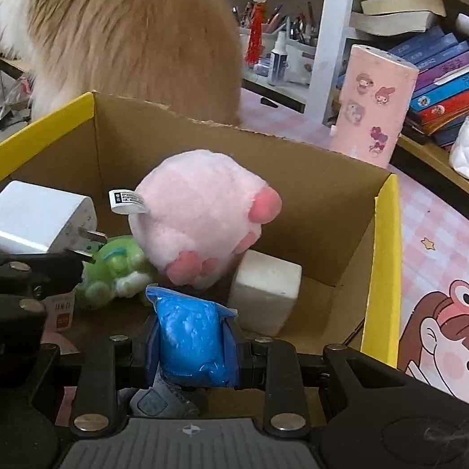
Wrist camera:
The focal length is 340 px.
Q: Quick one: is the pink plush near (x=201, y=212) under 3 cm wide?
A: No.
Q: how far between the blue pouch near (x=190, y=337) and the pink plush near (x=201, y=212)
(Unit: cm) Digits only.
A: 7.5
